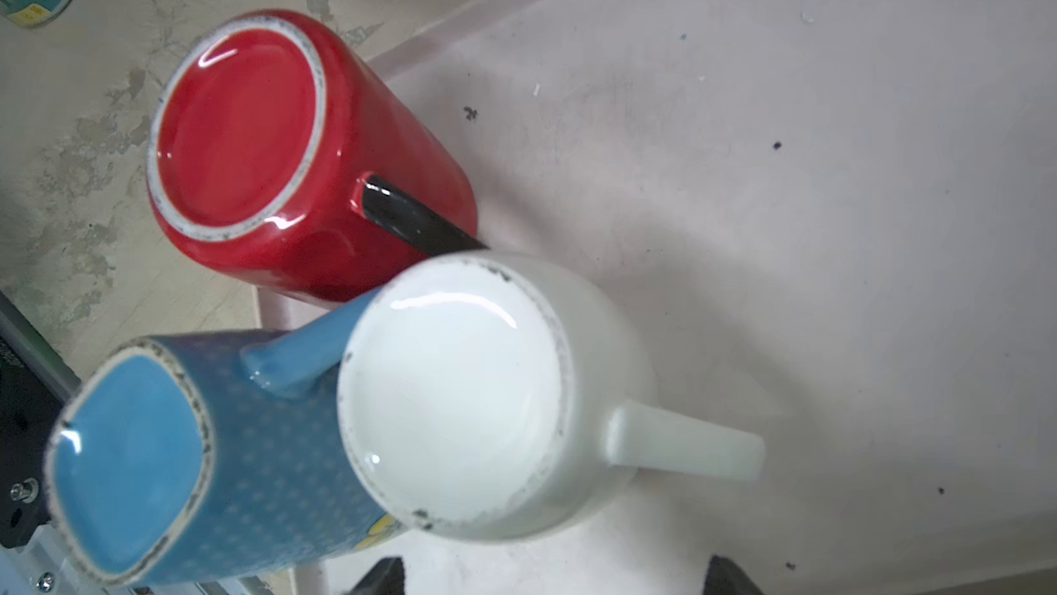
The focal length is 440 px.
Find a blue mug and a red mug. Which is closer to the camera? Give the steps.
Blue mug: pixel (203, 483), depth ~ 9.8 cm
Red mug: pixel (285, 135), depth ~ 13.0 cm
Compare the depths: 9.8 < 13.0
Closer to the camera: blue mug
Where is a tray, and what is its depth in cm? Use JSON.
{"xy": [852, 168], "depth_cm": 16.9}
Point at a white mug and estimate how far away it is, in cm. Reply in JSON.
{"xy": [500, 418], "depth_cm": 8.4}
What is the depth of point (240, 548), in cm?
11.0
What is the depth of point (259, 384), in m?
0.11
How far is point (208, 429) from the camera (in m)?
0.10
